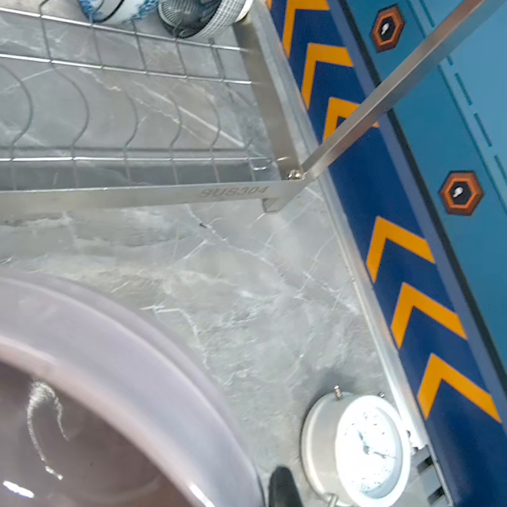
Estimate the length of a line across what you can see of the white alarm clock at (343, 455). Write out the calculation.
Physical span ~ 9.7 cm
Endpoints: (299, 457), (411, 454)
Span in the image = sqrt((411 - 299)**2 + (457 - 454)**2) = 112 px
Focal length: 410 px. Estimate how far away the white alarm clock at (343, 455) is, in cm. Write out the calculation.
Distance = focal length * physical span / span in the image = 410 * 9.7 / 112 = 35.5 cm
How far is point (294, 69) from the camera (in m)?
0.60
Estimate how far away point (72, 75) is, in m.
0.36
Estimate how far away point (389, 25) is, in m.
0.46
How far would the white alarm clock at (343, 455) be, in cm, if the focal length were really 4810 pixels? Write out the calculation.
Distance = focal length * physical span / span in the image = 4810 * 9.7 / 112 = 416.6 cm
